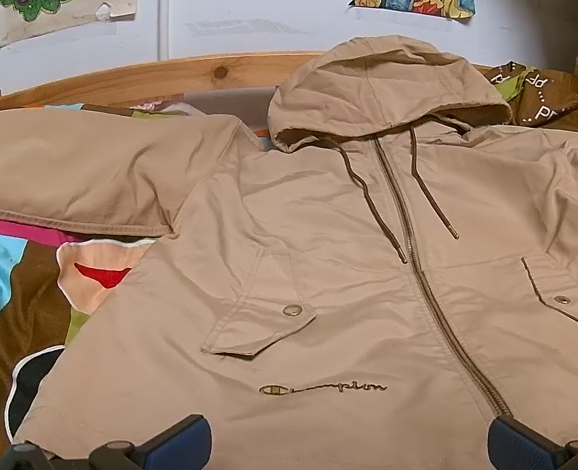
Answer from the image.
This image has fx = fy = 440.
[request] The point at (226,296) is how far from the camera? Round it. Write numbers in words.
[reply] Fourteen inches.
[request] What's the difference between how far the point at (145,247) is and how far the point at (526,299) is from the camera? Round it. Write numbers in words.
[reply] Three inches.
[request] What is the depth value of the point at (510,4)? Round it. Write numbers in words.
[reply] Twenty-seven inches.
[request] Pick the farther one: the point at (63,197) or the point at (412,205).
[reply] The point at (412,205).
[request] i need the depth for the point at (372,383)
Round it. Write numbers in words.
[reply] Ten inches.
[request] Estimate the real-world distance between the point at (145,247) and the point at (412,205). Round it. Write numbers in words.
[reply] Eleven inches.
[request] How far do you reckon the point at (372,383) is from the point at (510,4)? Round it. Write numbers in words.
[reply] Thirty-one inches.
